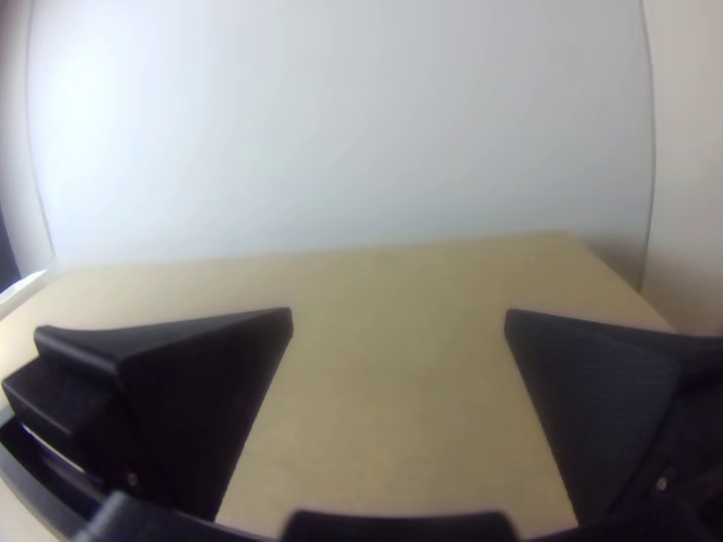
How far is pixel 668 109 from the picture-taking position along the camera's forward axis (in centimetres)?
46.5

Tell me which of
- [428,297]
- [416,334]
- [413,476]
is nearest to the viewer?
[413,476]

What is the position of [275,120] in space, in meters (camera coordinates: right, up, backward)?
(-0.176, 0.289, -0.619)

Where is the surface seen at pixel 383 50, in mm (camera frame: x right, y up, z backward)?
(30, 401, -538)

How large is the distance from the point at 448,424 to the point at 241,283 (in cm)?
39.3

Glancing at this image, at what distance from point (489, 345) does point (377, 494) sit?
17.9 cm

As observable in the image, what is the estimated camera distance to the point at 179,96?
2.021 feet

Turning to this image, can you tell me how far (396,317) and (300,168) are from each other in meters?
0.405

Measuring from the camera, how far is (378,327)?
0.368 metres

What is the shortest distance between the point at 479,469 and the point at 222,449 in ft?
0.612

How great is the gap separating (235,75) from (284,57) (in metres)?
0.113

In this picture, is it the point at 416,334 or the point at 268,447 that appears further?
the point at 416,334

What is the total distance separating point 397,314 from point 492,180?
1.264 ft

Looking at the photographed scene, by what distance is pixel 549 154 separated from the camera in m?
0.578

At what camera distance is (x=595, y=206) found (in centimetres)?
60.7

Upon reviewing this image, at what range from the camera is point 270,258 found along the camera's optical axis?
605mm

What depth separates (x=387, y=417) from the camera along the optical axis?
0.830ft

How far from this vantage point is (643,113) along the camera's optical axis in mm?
501

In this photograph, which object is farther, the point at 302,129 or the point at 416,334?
the point at 302,129

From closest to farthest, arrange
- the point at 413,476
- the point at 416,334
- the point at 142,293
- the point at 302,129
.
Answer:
the point at 413,476
the point at 416,334
the point at 142,293
the point at 302,129

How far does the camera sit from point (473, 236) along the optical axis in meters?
0.670

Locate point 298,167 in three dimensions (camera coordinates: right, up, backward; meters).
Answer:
(-0.127, 0.202, -0.655)

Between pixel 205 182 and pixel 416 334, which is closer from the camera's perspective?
pixel 416 334
